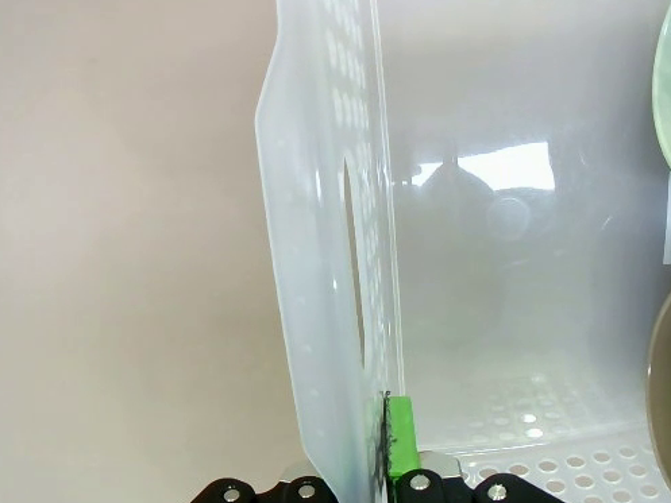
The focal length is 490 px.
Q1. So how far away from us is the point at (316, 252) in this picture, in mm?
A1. About 92 mm.

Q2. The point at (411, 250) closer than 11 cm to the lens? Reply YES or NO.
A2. NO.

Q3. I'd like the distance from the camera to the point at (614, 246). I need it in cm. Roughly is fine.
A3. About 19 cm.

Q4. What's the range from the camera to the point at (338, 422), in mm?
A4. About 99 mm.

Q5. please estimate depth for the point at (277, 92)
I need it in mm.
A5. About 87 mm.

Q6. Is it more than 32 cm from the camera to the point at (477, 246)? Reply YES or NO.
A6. NO.

